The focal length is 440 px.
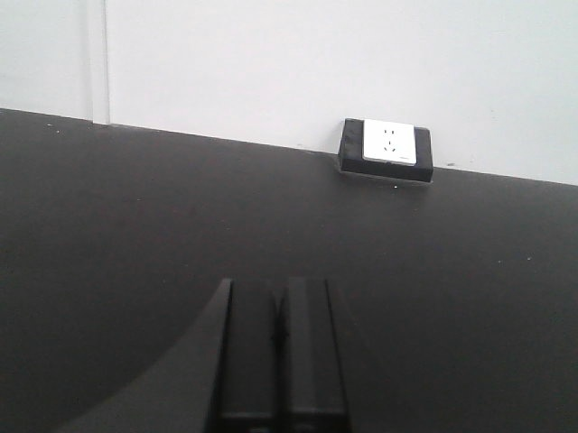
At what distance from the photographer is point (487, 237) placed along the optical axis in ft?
1.89

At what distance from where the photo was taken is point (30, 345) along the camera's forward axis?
32.1 cm

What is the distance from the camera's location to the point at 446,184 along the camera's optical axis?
0.74 meters

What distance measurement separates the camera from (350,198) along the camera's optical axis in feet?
2.08

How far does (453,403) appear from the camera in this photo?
12.60 inches

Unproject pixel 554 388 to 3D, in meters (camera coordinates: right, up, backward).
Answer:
(0.214, -0.146, -0.344)

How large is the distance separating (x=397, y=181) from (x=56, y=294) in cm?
52.3

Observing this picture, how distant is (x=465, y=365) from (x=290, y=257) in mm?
191

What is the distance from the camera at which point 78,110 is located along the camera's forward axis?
31.79 inches

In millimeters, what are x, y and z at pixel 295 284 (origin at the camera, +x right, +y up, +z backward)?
(5, -21, -110)

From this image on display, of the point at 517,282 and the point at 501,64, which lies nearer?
the point at 517,282

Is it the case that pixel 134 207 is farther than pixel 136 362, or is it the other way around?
pixel 134 207

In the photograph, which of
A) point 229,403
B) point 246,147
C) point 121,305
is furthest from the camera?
point 246,147

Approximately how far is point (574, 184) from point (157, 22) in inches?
31.00

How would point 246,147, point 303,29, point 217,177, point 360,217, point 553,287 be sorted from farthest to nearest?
point 246,147, point 303,29, point 217,177, point 360,217, point 553,287

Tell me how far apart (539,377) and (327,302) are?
1.110ft

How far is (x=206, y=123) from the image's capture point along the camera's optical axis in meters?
0.81

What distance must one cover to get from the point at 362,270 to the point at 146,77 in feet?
1.73

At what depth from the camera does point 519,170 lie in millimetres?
814

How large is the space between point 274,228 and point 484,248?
0.26m

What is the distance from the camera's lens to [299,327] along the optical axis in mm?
95

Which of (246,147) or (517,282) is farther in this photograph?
(246,147)

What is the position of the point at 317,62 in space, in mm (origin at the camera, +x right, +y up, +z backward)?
(69, 228, -753)
